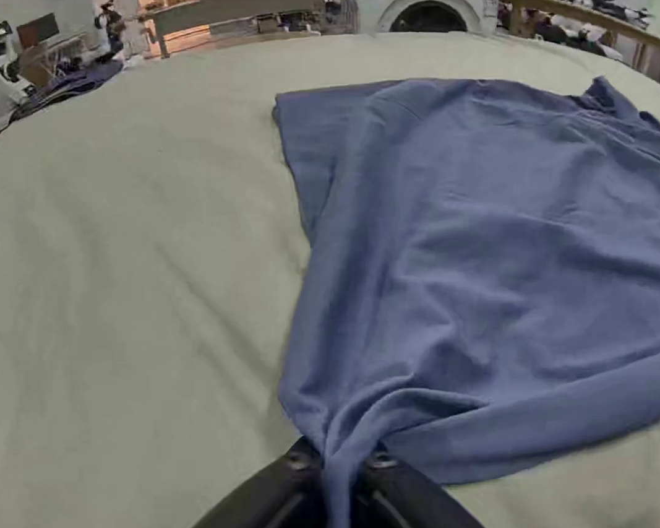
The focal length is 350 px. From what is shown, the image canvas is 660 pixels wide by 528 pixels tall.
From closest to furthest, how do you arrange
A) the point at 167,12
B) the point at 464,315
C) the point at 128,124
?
the point at 464,315, the point at 128,124, the point at 167,12

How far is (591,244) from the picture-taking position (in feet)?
0.617

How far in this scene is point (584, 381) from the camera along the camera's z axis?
0.480 feet

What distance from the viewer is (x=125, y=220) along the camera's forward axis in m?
0.249

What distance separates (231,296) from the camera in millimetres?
189

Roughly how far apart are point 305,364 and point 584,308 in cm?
16.2

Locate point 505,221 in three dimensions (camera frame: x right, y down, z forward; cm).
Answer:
(11.3, -2.9, 21.0)

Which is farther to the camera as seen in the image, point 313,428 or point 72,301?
point 72,301

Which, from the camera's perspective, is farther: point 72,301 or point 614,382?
point 72,301

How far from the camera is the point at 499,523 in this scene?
107mm

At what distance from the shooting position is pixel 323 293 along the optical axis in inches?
6.87

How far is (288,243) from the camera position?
0.217 meters

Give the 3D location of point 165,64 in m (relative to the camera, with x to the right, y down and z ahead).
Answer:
(-0.422, -0.521, 0.758)

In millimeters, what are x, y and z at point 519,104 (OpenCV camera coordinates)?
(222, -191, 352)

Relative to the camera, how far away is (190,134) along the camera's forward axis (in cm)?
35.3

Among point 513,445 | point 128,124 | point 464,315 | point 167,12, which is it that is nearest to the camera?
point 513,445

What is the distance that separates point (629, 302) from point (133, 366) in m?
0.298

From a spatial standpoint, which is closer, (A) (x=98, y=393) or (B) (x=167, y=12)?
(A) (x=98, y=393)

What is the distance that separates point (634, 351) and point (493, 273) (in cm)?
10.6

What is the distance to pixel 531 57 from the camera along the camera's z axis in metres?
0.644

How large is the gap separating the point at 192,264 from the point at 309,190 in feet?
0.319

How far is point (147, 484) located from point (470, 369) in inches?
6.26

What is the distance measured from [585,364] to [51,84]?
1.209 metres
